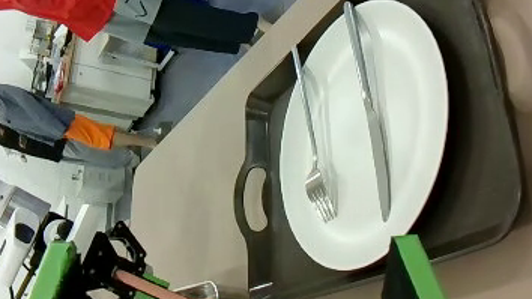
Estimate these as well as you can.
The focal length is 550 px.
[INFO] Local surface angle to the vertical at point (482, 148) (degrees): 89
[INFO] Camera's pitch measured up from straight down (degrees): 63
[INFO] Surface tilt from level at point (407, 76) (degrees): 4
